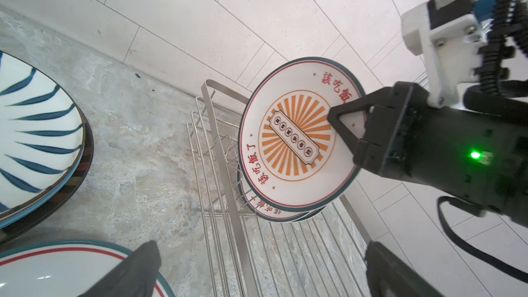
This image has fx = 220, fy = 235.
Does the end effector need a leftward or rightward shift to align with the white plate near column 10, row 129? Tell me briefly.
Left, that's it.

Does the end effector need a leftward or rightward shift to align with the orange sunburst plate near column 284, row 129? Tell me briefly.
Right, that's it.

Quick check: fingertips to the orange sunburst plate near column 284, row 129, along the approach axis, how far? Tell me briefly.
Roughly 0.198 meters.

Say the depth of the white plate near column 10, row 129. Tell me briefly.
Maybe 0.212 meters.

